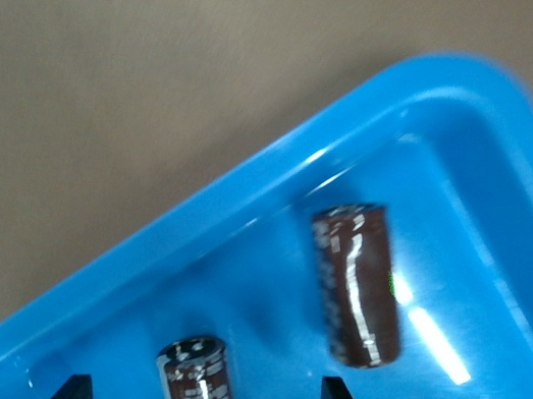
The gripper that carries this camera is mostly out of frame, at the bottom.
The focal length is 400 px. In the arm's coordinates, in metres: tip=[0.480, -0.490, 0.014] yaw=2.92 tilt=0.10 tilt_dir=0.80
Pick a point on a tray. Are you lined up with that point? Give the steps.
Tray: pixel (439, 139)
Going straight down, the gripper lands at: (206, 397)
Offset right in the image: about 0.094 m
Offset up in the image: about 0.103 m
Image right, in the arm's axes = (cos(yaw), sin(yaw)) = (cos(2.92), sin(2.92)) = (-0.976, 0.220)
Image up, in the arm's axes = (-sin(yaw), cos(yaw)) = (-0.220, -0.976)
Move = offset right * image right + offset up * image up = 0.094 * (-0.976, 0.220) + 0.103 * (-0.220, -0.976) = (-0.114, -0.080) m
Goal = tip + move = (0.480, -0.490) + (-0.114, -0.080) = (0.366, -0.570) m
Distance to move = sqrt((-0.114)^2 + (-0.080)^2) = 0.139 m
Lined up (within 0.02 m)? 0.139 >= 0.02, so no
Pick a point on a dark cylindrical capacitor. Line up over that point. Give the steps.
Dark cylindrical capacitor: pixel (193, 365)
Going straight down, the gripper lands at: (206, 397)
Offset right in the image: about -0.004 m
Offset up in the image: about 0.018 m
Image right, in the arm's axes = (cos(yaw), sin(yaw)) = (cos(2.92), sin(2.92)) = (-0.976, 0.220)
Image up, in the arm's axes = (-sin(yaw), cos(yaw)) = (-0.220, -0.976)
Move = offset right * image right + offset up * image up = -0.004 * (-0.976, 0.220) + 0.018 * (-0.220, -0.976) = (0.000, -0.018) m
Goal = tip + move = (0.480, -0.490) + (0.000, -0.018) = (0.480, -0.508) m
Distance to move = sqrt(0.000^2 + (-0.018)^2) = 0.018 m
Lined up to begin with (within 0.02 m)? 0.018 < 0.02, so yes
